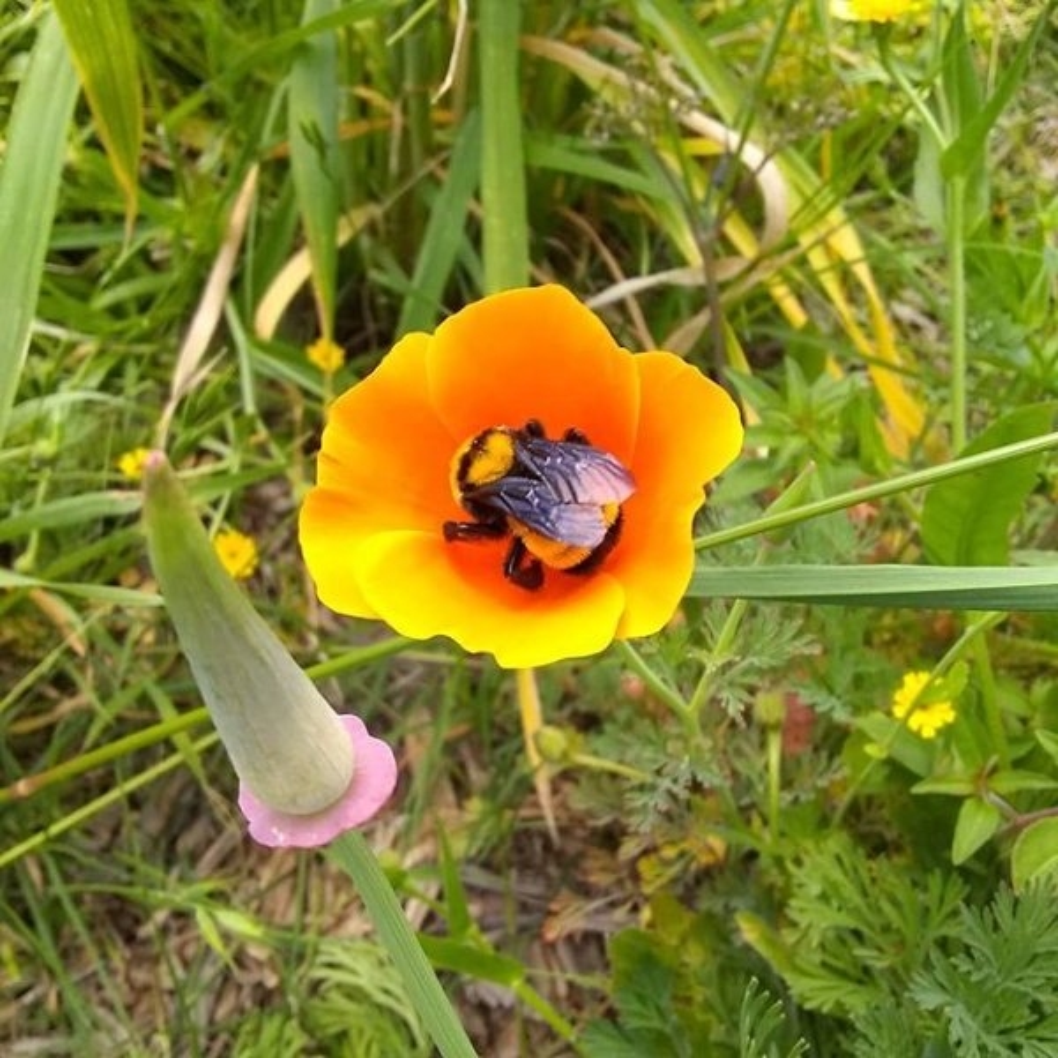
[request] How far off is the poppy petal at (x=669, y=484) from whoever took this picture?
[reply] about 272 mm
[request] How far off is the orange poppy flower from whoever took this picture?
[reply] about 285 mm
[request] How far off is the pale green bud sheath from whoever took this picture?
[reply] about 228 mm
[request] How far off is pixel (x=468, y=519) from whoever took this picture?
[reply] about 287 mm
